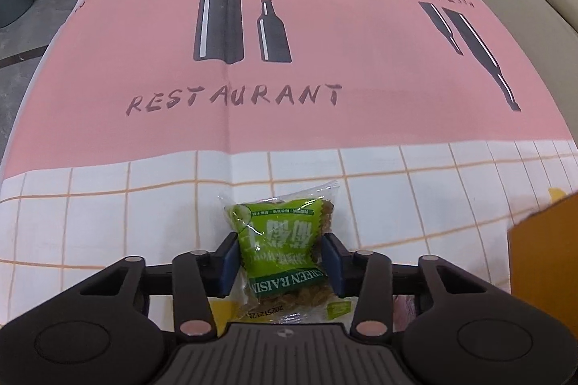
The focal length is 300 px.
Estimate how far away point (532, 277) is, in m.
0.150
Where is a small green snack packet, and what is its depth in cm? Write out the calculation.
Pixel: (279, 235)
Edge pixels: (278, 202), (294, 290)
Apparent size = sqrt((294 - 278)^2 + (290 - 202)^2) = 89 px
Real size ≈ 4.4 cm
Depth = focal length * real size / apparent size = 300 * 4.4 / 89 = 14.8 cm
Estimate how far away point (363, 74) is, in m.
0.242
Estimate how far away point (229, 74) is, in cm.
22.4
